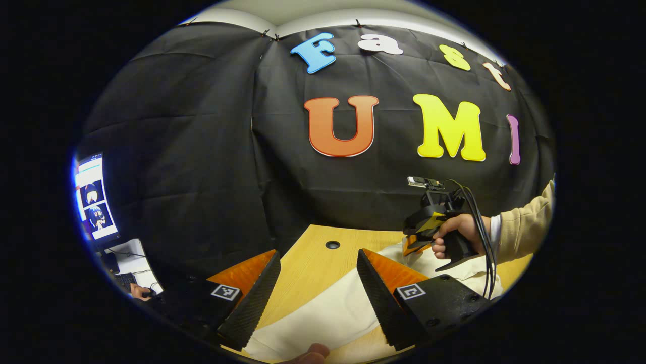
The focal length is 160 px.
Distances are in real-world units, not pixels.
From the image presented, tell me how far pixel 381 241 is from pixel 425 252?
178 mm

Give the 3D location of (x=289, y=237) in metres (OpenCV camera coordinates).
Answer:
(-0.183, 0.337, 0.854)

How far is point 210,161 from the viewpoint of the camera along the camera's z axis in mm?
584

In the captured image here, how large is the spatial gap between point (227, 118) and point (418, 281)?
0.845m

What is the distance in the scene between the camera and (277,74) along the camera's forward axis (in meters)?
0.636

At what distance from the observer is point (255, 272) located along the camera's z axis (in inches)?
3.82

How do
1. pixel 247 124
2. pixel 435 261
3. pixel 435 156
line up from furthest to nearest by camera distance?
pixel 247 124 → pixel 435 156 → pixel 435 261

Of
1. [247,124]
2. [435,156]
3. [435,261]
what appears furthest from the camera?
[247,124]

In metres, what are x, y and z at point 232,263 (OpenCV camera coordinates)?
(-0.476, 0.472, 0.674)

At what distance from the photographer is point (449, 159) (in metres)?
0.474

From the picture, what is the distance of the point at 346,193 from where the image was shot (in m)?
0.666

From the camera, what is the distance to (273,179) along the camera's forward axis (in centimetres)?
78.4

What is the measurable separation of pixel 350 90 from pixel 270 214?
0.798 m

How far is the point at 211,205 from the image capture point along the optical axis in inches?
23.94

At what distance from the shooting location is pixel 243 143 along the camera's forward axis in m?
0.687

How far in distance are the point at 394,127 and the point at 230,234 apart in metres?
0.914

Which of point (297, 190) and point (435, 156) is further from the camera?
point (297, 190)

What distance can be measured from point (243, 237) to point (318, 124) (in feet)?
2.384

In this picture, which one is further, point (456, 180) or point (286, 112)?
point (286, 112)

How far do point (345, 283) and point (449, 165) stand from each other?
1.940ft

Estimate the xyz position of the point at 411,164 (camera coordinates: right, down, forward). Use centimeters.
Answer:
(34.2, -9.1, 54.5)

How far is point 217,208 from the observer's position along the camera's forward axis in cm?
62.9

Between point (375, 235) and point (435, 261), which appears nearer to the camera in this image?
point (435, 261)
